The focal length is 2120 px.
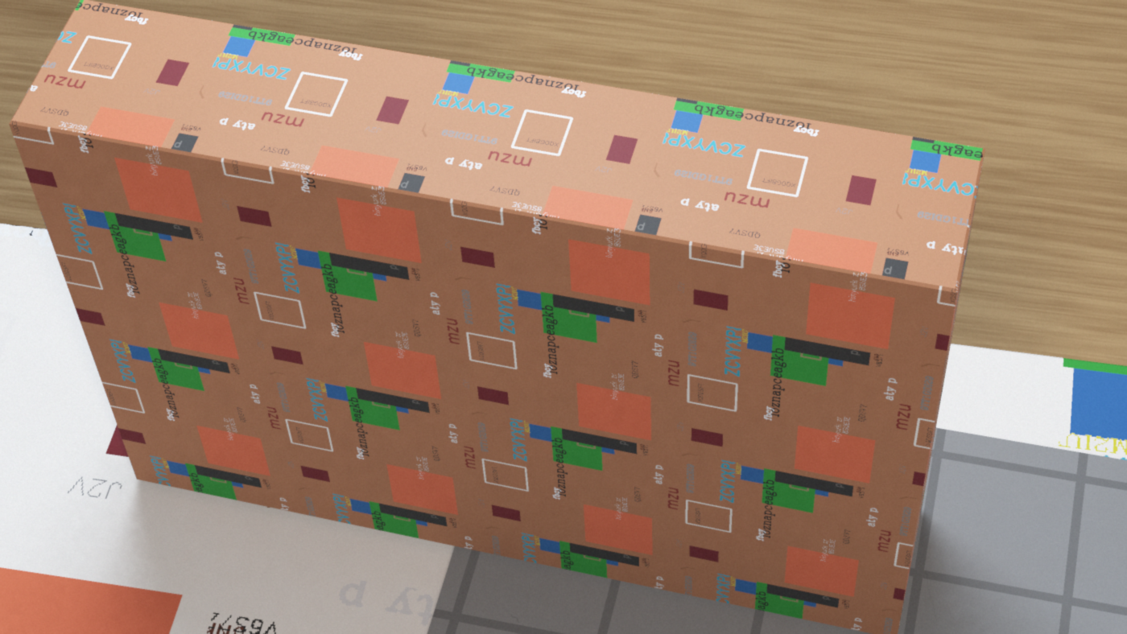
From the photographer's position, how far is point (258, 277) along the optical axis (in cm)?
67.0

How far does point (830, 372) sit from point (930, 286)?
0.054m

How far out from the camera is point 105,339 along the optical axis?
723 millimetres

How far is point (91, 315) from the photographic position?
28.09 inches

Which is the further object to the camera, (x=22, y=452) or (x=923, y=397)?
(x=22, y=452)

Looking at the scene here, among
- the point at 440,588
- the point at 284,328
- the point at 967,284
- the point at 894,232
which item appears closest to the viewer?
the point at 894,232

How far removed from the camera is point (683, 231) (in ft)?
1.980

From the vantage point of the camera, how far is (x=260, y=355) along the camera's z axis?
705mm

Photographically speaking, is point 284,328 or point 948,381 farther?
point 948,381

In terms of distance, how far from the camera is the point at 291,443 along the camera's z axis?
2.445ft

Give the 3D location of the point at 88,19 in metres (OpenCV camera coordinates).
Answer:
(-0.149, -0.093, 0.666)

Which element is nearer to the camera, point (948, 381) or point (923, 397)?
point (923, 397)

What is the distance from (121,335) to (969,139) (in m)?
1.203

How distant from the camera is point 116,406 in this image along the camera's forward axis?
0.757 metres

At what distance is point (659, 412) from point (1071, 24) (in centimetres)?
131.5

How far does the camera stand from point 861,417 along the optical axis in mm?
644

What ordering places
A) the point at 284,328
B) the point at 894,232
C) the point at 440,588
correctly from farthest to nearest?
1. the point at 440,588
2. the point at 284,328
3. the point at 894,232

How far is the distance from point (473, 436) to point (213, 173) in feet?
0.444

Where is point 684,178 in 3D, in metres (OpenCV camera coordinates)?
(0.035, -0.040, 0.616)

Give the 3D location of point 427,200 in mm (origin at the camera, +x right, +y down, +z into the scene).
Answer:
(-40, -34, 617)

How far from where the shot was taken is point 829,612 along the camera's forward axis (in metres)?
0.740

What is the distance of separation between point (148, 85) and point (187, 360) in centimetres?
11.2

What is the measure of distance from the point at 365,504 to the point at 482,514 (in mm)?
46
